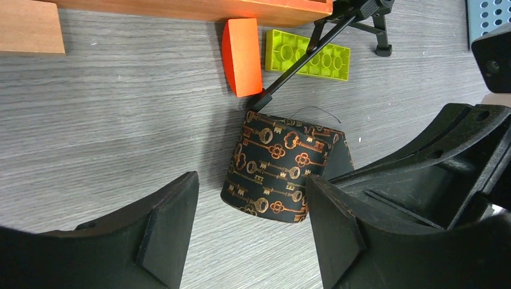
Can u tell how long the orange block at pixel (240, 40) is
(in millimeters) 55
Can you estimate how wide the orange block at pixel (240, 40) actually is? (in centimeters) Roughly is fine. 3
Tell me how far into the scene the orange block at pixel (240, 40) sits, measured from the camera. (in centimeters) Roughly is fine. 19
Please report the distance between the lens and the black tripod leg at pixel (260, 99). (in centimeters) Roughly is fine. 20
